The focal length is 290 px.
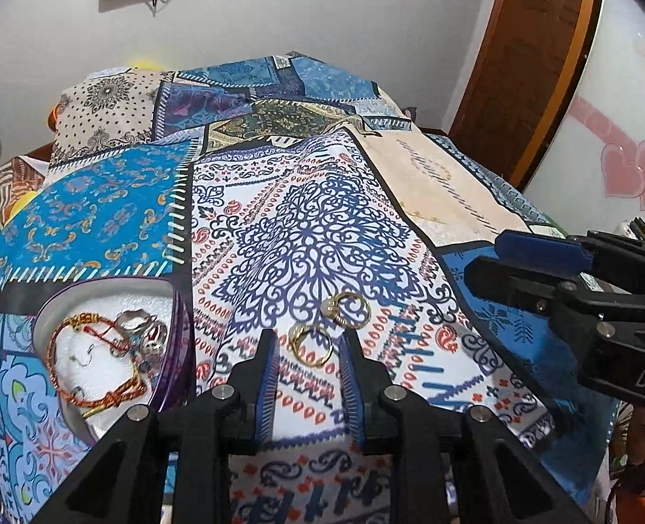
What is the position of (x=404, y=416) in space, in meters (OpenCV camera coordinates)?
(0.023, 0.042, 0.067)

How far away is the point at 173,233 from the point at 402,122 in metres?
0.52

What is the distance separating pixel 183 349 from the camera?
0.424 ft

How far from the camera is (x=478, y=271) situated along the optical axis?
115 millimetres

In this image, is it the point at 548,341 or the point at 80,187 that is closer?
the point at 548,341

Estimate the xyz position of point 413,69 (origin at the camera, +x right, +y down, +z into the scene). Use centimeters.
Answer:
(60.1, -125.1, 148.4)

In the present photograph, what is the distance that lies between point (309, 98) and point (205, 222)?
0.49m

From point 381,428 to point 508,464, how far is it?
3.8 centimetres

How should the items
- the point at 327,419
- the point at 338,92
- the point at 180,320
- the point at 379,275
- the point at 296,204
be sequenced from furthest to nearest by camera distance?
the point at 338,92 > the point at 296,204 > the point at 379,275 > the point at 180,320 > the point at 327,419

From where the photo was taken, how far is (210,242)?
20.3 centimetres

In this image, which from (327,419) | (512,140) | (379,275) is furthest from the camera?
(512,140)

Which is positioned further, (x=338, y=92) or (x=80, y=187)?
(x=338, y=92)

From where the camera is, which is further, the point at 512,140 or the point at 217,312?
the point at 512,140

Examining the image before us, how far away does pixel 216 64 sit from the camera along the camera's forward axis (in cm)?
105.3

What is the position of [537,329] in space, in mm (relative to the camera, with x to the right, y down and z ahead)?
(123, 38, 126)

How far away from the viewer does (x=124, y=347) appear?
0.385 feet

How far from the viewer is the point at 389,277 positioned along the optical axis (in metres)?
0.15

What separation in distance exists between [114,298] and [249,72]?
0.72 m

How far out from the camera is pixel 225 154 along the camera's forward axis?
0.26 m

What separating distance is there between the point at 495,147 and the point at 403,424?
2.01m

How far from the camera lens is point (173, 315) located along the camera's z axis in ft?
0.41

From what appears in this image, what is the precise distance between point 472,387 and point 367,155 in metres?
0.21

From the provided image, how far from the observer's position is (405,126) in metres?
0.54
